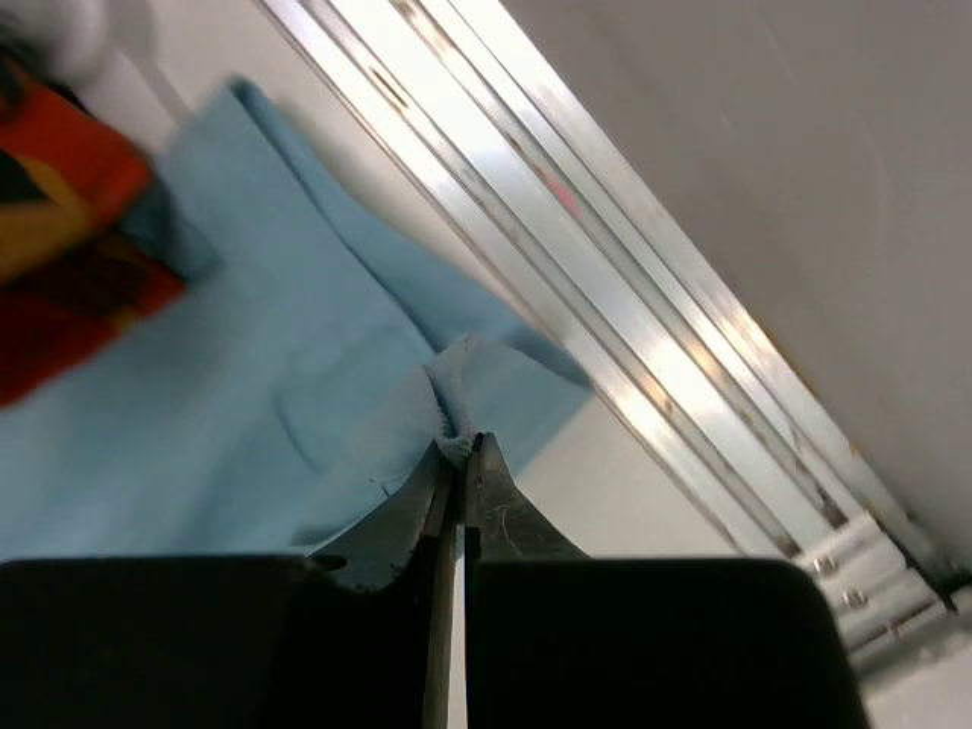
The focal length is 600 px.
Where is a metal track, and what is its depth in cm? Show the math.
Position in the image: (447, 82)
Edges: (555, 332), (677, 227)
Size in the image = sqrt((677 - 555)^2 + (332 - 227)^2) = 161 px
Real size: about 7.6 cm
Depth = focal length * real size / size in the image = 600 * 7.6 / 161 = 28.3 cm
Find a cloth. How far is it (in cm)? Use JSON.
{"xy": [261, 413], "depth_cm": 29.4}
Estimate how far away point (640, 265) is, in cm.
29.1
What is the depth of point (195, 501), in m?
0.30
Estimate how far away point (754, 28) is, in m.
0.26
